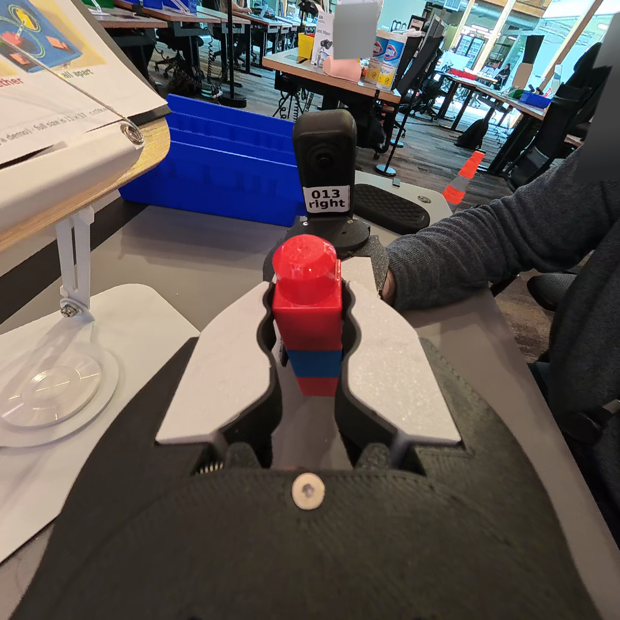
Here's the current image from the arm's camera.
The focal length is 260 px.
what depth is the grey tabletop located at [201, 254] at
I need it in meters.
0.36 meters
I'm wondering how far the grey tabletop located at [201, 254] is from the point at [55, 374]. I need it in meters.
0.20 meters
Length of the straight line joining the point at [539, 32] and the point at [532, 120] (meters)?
3.79 meters
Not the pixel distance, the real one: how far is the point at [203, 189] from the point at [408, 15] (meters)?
7.08 meters
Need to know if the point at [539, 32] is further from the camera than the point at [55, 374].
Yes
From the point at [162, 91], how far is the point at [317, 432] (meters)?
4.34 meters
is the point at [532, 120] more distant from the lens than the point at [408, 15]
No
